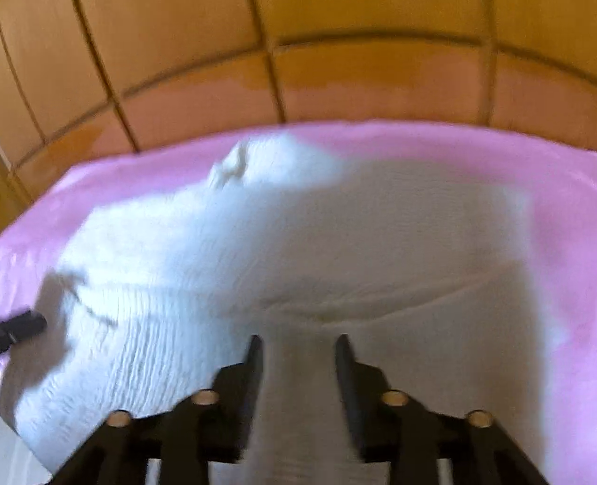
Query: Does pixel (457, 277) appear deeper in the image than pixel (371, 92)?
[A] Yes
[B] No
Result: [B] No
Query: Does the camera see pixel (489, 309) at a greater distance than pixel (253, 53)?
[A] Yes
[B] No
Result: [B] No
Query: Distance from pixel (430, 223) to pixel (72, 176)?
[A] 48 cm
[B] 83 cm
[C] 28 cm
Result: [B] 83 cm
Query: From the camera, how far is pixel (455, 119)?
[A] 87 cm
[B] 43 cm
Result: [B] 43 cm
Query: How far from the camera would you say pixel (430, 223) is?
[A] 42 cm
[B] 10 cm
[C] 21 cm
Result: [C] 21 cm
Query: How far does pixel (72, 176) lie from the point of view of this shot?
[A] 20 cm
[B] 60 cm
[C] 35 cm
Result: [B] 60 cm
